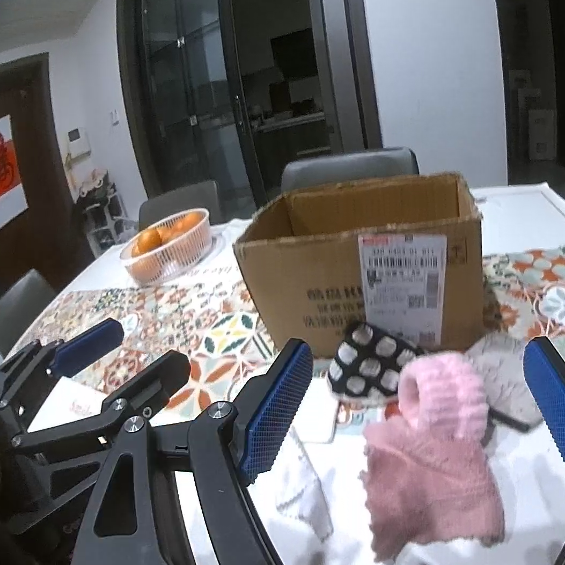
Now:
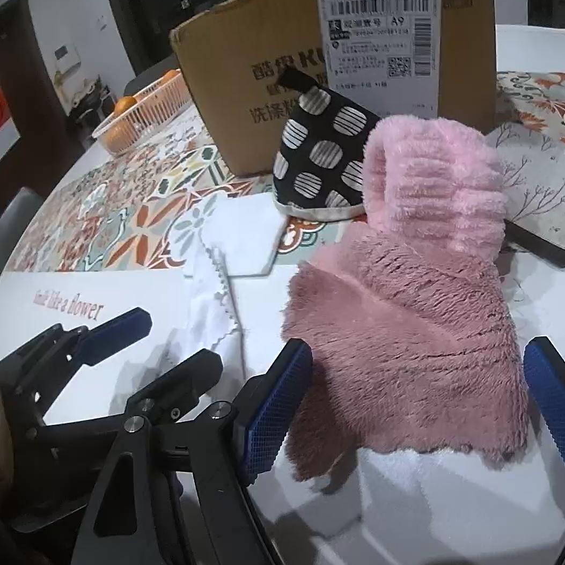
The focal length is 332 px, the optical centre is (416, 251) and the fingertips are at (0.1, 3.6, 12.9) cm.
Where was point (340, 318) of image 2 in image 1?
[397, 476]
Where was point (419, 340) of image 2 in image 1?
[442, 486]
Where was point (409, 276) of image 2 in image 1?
[436, 456]
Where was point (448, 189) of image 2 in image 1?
[455, 406]
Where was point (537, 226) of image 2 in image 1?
[509, 409]
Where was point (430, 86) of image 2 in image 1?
[436, 313]
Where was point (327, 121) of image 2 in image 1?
[371, 347]
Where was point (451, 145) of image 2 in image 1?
[456, 380]
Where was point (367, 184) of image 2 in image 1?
[402, 393]
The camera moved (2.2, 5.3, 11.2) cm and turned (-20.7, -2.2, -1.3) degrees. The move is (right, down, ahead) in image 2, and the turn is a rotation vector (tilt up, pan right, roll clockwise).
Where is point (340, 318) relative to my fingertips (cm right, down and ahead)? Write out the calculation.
Match in image 1: (397, 476)
Lens distortion: significant, but it mostly cancels in the depth
Corrected for the turn = (397, 476) rotated by (20.7, 2.2, 1.3) degrees = (409, 330)
Disparity in x = 409 - 340 = 69 px
Pixels from centre = 409 - 416 = -7 px
Depth = (focal length * move right - pixels from centre * move ahead) / disparity = (332 * 2.2 - (-7) * 11.2) / 69 = (730.4 - (-78.4)) / 69 = 808.8 / 69 = 11.7 cm
Right of the camera = (x - centre x) * depth / focal length = (340 - 416) * 11.7 / 332 = -2.7 cm
Down from the camera = (y - centre y) * depth / focal length = (318 - 251) * 11.7 / 332 = 2.4 cm
From the fingertips = (right, down, depth) - fingertips = (-2.7, 2.4, 11.7) - (0.1, 3.6, 12.9) = (-2.8, -1.2, -1.2) cm
Would closing now pinch that exact spot? maybe
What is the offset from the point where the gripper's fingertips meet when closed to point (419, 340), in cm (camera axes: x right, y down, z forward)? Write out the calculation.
Match in image 1: (442, 486)
Lens distortion: too large to triangulate
Depth by eye ~ 11.2 cm
Right of the camera = (x - centre x) * depth / focal length = (419 - 416) * 11.2 / 332 = 0.1 cm
Down from the camera = (y - centre y) * depth / focal length = (340 - 251) * 11.2 / 332 = 3.0 cm
From the fingertips = (right, down, depth) - fingertips = (0.1, 3.0, 11.2) - (0.1, 3.6, 12.9) = (0.0, -0.6, -1.7) cm
Would closing now pinch that exact spot? yes
